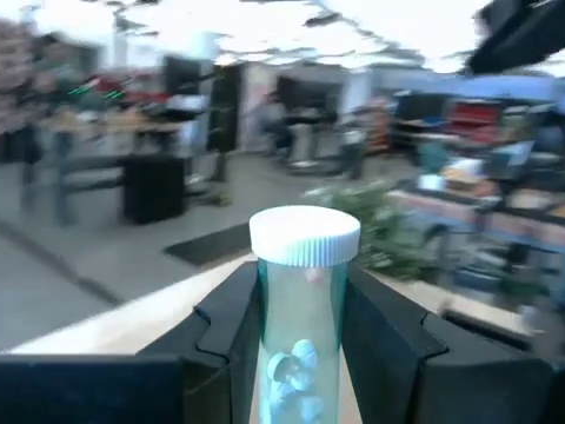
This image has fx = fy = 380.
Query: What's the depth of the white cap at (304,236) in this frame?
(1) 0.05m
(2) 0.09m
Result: (2)
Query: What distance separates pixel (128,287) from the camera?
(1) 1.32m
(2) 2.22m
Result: (2)
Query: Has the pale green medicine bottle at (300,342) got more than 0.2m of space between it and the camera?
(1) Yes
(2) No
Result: (2)
